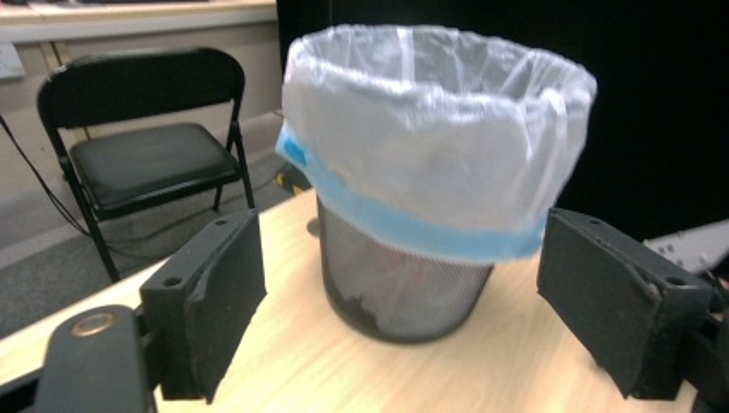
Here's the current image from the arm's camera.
- From point (97, 59), how far is point (465, 369)?
1: 38.9 centimeters
2: 184.2 centimeters
3: 401.0 centimeters
4: 84.6 centimeters
- 4
- What's the depth to point (566, 293)?
1: 8.8 centimeters
2: 16.7 centimeters
- 1
- From the camera's point of view, is point (172, 38) more than 310 centimeters away?
1: Yes
2: No
- 2
- How far off is point (97, 59) from whoever took this picture?
1: 108.4 centimeters
2: 48.3 centimeters
3: 162.3 centimeters
4: 72.4 centimeters
- 4
- Determine whether point (465, 369) is positioned farther from the camera than point (643, 198).
1: Yes
2: No
- 2
- How far does the camera sit from point (310, 341)?
1: 38.6 centimeters
2: 64.0 centimeters
- 1
- How far is point (643, 198) located from point (172, 38)?
1: 316.2 centimeters
2: 162.5 centimeters
3: 615.2 centimeters
- 2
